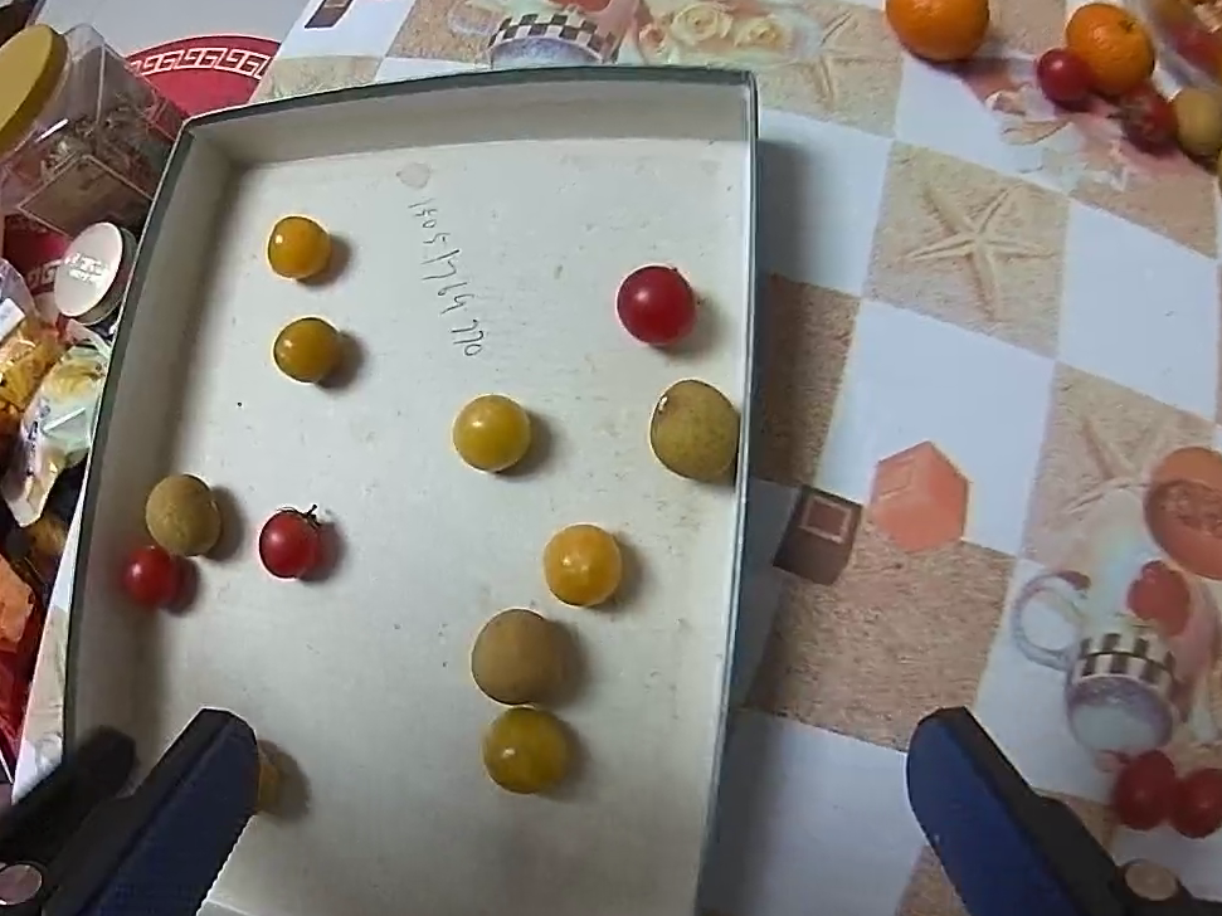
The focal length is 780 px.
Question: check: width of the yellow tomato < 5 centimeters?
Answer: yep

